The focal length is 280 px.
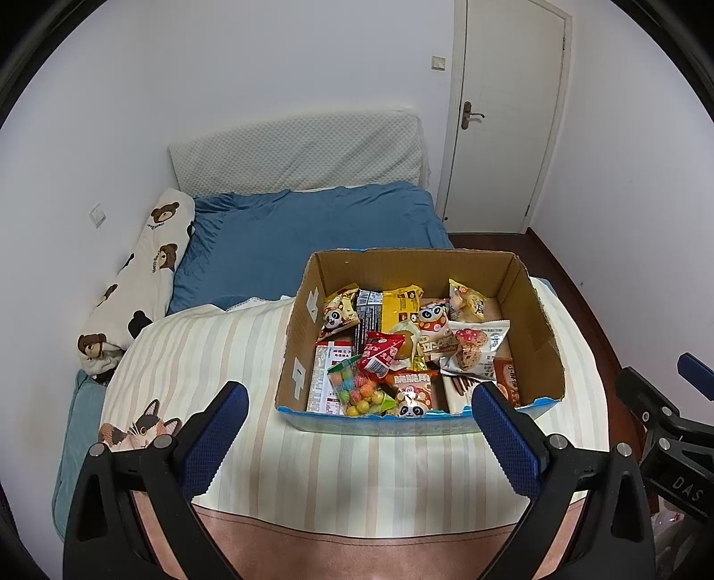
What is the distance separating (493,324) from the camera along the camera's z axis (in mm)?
321

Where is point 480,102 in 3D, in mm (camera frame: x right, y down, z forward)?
(740, -1247, 1229)

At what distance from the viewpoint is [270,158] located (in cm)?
136.2

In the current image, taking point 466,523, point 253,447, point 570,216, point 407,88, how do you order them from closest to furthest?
point 466,523, point 253,447, point 407,88, point 570,216

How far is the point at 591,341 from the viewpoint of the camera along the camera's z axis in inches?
52.06

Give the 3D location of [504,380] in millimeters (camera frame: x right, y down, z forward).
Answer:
(205, 108, 342)

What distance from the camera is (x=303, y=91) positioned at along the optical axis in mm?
1149

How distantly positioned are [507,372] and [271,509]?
1.236ft

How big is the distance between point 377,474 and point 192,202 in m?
1.541

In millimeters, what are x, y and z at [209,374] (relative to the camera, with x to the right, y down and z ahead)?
(-238, 110, 378)

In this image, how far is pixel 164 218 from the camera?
1.052 m

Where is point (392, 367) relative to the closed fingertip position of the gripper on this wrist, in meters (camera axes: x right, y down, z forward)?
(0.041, 0.046, 0.213)

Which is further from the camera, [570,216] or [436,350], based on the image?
[570,216]

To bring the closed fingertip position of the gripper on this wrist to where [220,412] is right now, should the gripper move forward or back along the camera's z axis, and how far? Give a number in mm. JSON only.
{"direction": "back", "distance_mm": 45}

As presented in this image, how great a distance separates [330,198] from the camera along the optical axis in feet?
4.728

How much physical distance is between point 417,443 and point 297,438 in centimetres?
15.9

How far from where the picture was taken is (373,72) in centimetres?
111.2

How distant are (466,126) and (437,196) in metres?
0.542

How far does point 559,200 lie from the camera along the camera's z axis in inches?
61.29

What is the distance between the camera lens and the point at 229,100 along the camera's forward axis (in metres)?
1.077

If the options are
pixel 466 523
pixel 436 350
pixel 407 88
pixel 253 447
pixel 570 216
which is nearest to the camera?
pixel 466 523

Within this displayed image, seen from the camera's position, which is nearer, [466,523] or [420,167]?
[466,523]

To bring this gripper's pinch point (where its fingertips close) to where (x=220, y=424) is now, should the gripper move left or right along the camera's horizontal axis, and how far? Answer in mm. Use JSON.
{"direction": "left", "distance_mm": 51}

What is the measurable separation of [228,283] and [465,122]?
5.282ft

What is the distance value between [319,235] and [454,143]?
1069 millimetres

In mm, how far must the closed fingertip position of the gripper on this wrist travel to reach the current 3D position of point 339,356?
272
